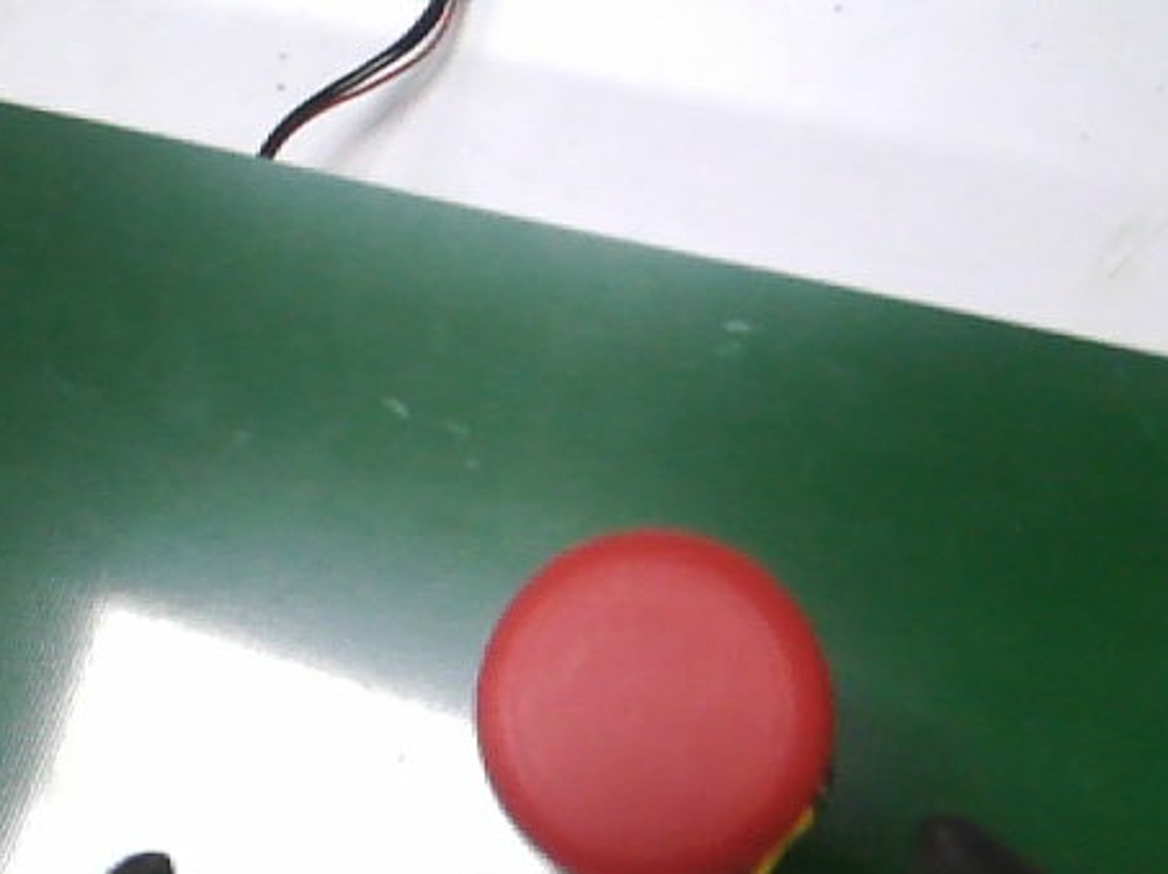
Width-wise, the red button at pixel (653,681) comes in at 0.031 meters.
